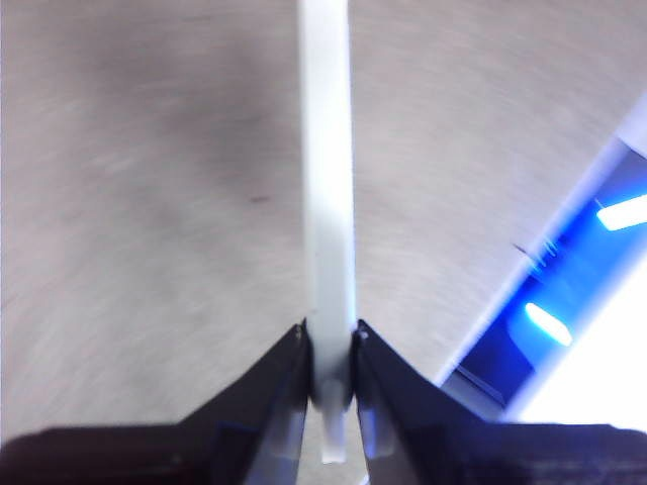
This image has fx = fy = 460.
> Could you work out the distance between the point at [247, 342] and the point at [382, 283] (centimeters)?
9.1 centimeters.
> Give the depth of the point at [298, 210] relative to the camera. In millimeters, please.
279 millimeters.
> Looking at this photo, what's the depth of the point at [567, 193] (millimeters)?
259 millimeters.
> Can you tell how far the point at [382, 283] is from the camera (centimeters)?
27.3 centimeters.
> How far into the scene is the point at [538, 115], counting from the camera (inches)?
10.3 inches.
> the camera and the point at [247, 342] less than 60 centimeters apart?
Yes.
